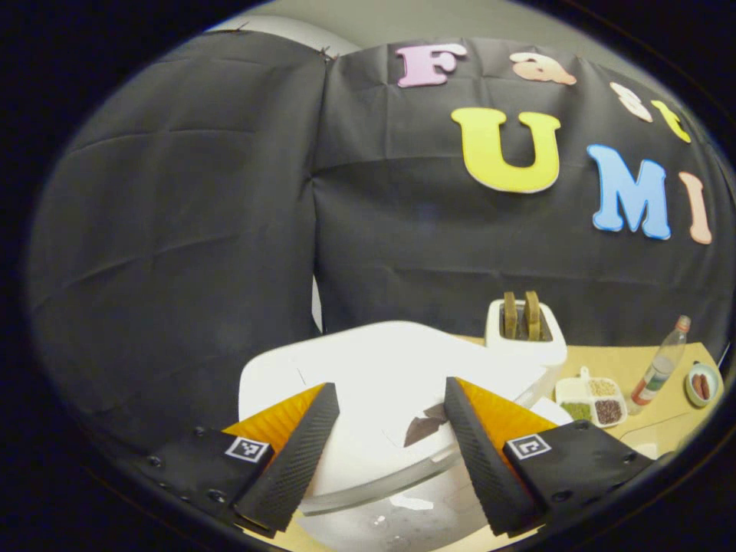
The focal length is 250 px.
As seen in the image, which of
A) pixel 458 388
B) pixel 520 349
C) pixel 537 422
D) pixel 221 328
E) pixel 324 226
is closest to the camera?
pixel 537 422

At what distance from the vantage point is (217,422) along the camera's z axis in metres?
0.62

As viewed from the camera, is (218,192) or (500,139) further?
(218,192)

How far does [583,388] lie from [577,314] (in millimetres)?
346

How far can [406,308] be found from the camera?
81.8cm

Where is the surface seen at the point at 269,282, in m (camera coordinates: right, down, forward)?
(-0.349, 0.025, 0.815)

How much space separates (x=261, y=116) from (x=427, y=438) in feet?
3.31

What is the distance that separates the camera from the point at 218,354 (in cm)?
66.1

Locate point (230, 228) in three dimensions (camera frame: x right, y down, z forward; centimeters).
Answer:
(-43.3, -16.9, 66.8)

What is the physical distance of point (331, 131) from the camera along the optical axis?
80.3cm

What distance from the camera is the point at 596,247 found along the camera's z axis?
47.9cm

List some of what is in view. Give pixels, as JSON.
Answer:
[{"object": "closed white rice cooker", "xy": [386, 368]}]

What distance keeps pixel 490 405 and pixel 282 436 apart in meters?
0.10

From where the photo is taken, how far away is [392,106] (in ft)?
2.21

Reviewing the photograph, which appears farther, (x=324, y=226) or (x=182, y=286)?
(x=324, y=226)

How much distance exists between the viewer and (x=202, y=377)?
603mm

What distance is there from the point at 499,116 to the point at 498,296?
2.129ft

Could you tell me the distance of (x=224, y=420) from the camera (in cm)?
64.4
